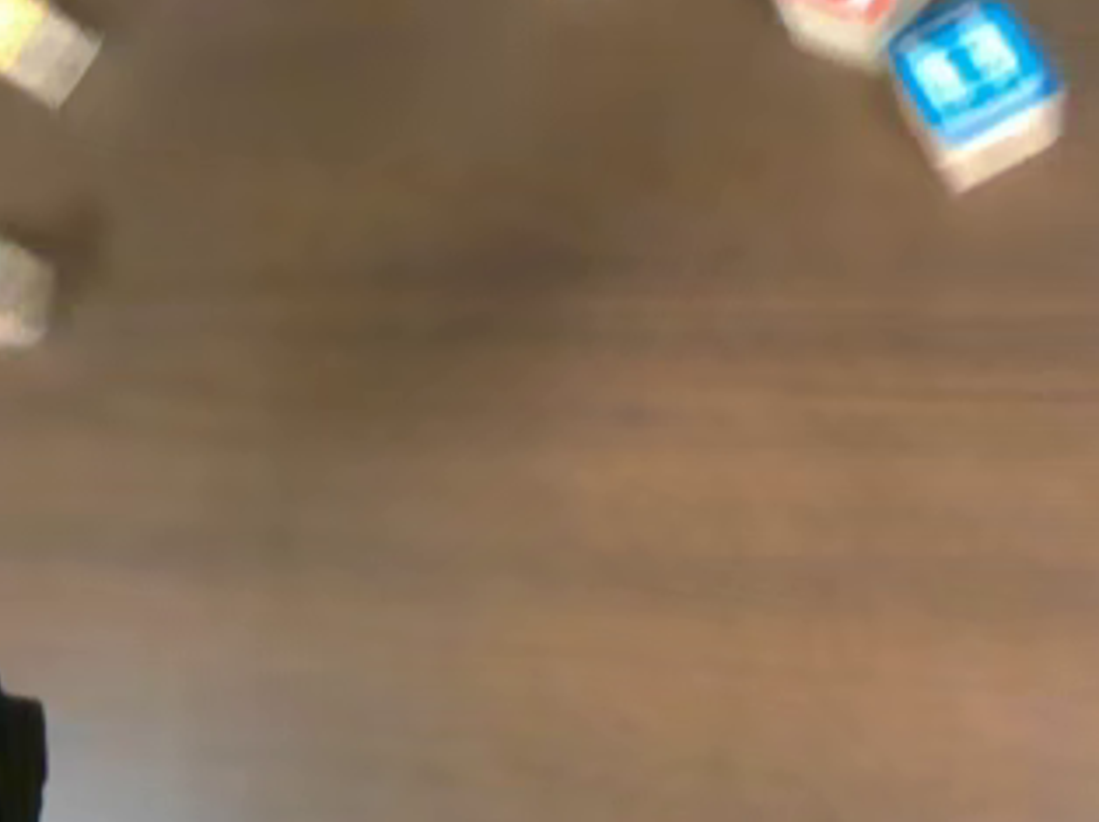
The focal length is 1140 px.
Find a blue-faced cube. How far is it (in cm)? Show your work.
Pixel: (981, 89)
Endpoints: (928, 12), (1023, 159)
Size in pixels = sqrt((1023 - 928)^2 + (159 - 12)^2) = 175 px
True size ≈ 4.7 cm
Distance = focal length * true size / size in pixels = 1140 * 4.7 / 175 = 30.6 cm
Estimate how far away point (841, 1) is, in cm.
30.7
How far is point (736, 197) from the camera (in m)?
0.336
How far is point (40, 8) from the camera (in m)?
0.428
